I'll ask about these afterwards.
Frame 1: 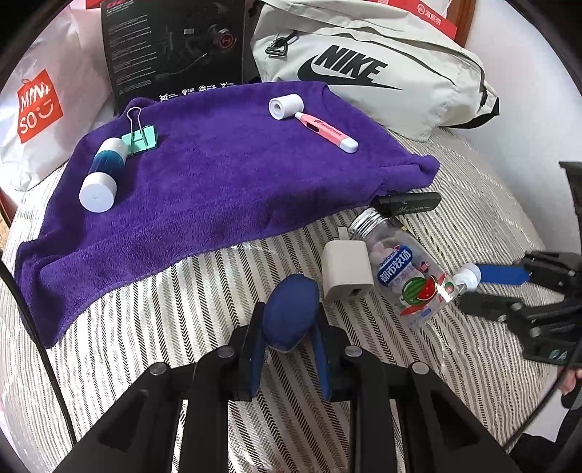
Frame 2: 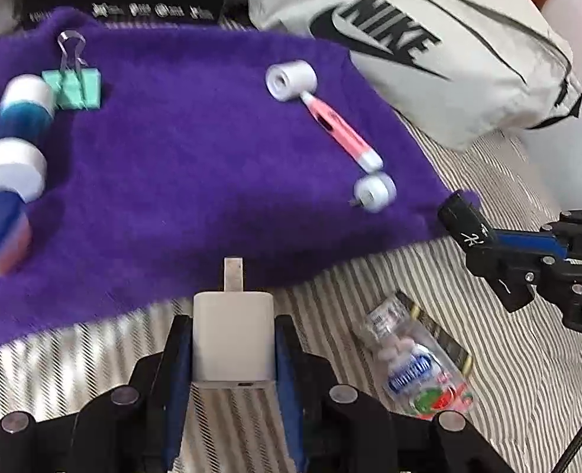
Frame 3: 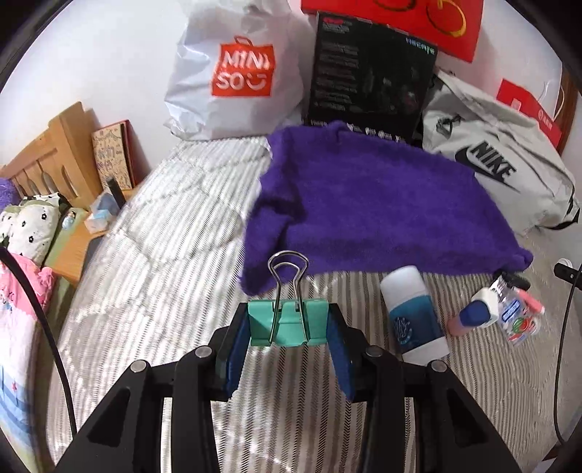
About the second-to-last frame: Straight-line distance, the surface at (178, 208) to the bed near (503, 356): 26.5 cm.
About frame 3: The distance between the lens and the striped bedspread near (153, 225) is 21.1 cm.
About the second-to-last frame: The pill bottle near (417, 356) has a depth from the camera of 17.6 cm.
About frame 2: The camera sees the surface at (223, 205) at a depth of 21.3 cm.
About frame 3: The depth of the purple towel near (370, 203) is 23.9 cm.
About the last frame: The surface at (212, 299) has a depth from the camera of 16.6 cm.
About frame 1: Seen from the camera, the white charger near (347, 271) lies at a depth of 11.8 cm.
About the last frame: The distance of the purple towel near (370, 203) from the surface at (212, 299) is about 19.4 cm.
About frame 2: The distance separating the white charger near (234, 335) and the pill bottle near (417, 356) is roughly 11.6 cm.
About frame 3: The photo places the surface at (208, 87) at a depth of 24.5 cm.
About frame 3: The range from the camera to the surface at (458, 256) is 16.7 cm.
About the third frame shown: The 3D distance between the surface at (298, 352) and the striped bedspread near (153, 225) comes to 19.5 cm.
